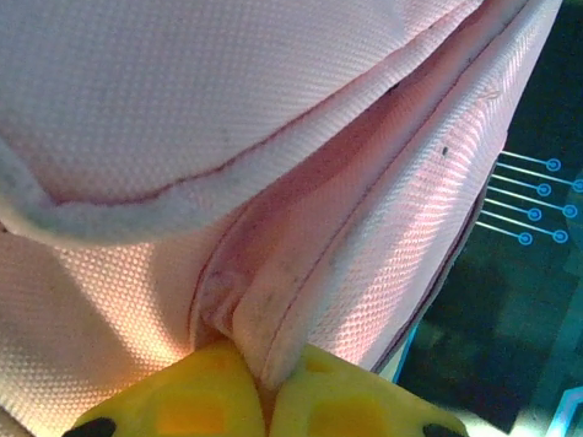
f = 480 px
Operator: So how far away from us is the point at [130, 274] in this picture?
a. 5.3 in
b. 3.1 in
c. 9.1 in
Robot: b.
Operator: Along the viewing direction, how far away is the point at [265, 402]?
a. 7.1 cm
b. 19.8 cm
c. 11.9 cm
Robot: a.
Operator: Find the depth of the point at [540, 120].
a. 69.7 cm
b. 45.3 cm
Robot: a.
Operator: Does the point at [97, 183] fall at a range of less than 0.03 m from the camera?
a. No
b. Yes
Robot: a.
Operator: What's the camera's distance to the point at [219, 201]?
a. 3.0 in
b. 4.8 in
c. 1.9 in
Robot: a.
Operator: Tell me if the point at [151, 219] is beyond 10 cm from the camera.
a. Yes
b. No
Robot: b.
